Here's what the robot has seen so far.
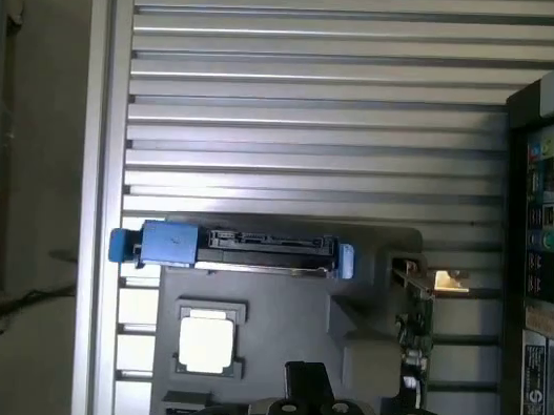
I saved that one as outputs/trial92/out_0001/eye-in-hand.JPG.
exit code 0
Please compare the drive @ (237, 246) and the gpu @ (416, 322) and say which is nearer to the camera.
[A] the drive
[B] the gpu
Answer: A
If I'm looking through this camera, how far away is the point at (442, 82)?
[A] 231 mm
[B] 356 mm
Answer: B
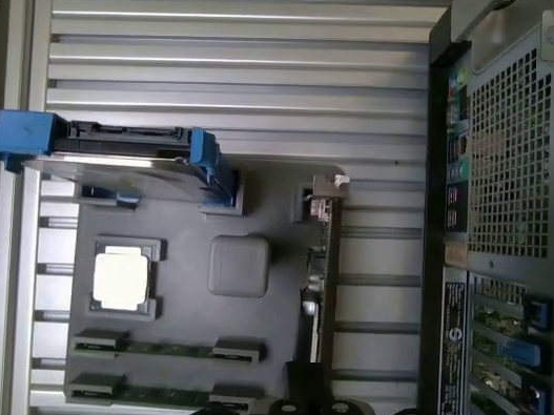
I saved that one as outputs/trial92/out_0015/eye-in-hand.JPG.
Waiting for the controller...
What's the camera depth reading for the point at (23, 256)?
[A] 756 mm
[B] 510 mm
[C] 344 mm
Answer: C
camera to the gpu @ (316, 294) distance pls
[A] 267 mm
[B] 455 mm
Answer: A
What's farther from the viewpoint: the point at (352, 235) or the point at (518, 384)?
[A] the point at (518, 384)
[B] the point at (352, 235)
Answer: B
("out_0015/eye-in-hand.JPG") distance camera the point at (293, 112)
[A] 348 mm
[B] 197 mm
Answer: A
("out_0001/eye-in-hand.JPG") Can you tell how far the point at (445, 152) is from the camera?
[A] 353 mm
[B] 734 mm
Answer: A
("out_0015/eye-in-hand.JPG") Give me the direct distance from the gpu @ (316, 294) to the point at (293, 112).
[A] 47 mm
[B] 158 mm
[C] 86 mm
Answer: B
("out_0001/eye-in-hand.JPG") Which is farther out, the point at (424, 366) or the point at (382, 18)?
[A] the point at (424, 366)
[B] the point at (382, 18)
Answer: B
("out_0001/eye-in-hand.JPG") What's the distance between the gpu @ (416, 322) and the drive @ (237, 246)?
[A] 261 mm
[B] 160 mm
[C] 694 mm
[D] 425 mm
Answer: B
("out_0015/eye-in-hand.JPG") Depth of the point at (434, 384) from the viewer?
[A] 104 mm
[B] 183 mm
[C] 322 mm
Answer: C
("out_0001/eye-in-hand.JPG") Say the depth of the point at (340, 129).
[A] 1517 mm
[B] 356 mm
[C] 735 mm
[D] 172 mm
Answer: B
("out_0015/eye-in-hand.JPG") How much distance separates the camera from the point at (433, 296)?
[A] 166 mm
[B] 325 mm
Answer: B
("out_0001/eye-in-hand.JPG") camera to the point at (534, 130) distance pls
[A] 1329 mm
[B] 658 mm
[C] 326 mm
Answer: C
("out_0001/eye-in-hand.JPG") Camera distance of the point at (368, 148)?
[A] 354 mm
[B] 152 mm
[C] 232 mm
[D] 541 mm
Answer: A
